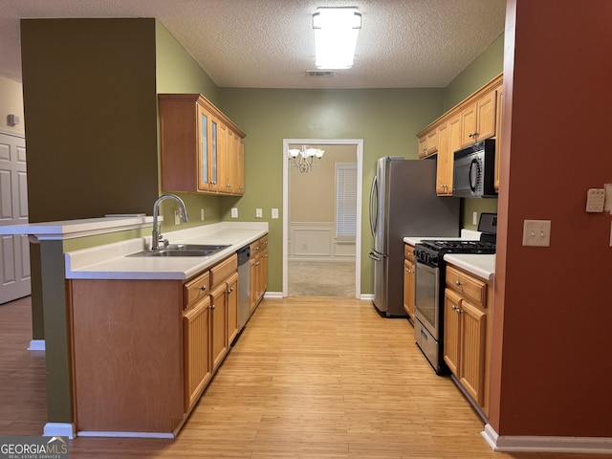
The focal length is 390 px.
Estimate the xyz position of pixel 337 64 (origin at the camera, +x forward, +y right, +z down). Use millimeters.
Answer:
(3609, 289, -1533)

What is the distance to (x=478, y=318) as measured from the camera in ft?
7.18

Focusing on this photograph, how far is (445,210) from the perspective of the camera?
4094 mm

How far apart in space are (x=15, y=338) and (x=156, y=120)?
241 centimetres

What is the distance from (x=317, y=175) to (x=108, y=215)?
217 inches

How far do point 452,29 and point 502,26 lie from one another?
0.38 metres

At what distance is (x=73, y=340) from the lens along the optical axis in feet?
6.57

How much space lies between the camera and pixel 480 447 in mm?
1998

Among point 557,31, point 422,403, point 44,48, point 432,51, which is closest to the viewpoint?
point 557,31

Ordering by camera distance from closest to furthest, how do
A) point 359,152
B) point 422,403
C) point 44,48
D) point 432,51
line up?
1. point 422,403
2. point 44,48
3. point 432,51
4. point 359,152

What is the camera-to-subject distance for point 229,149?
418cm

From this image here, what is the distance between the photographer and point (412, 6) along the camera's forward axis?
9.25 feet

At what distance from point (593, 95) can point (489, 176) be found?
0.95 m

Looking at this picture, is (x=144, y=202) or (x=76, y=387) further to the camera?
(x=144, y=202)

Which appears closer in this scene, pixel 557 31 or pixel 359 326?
pixel 557 31

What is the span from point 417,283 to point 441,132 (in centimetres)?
157

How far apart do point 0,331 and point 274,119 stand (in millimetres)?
3677

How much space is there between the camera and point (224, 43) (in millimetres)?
3504

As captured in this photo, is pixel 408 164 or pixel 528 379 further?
pixel 408 164

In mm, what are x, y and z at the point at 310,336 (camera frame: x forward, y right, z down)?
(3625, 40, 995)

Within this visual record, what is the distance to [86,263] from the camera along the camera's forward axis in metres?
2.09

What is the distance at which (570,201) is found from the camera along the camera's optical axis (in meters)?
1.88

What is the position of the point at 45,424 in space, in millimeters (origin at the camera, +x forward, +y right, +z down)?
(2145, -1439, 1074)
